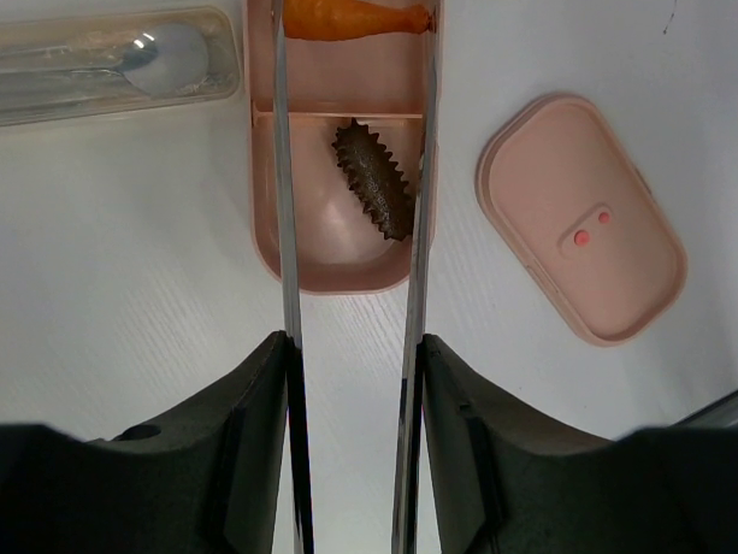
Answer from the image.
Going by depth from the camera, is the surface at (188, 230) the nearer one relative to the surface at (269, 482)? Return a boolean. false
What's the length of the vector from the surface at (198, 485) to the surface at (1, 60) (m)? 0.275
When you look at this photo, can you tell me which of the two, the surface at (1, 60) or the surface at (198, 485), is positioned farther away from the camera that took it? surface at (1, 60)
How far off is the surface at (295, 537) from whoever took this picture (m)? 0.321
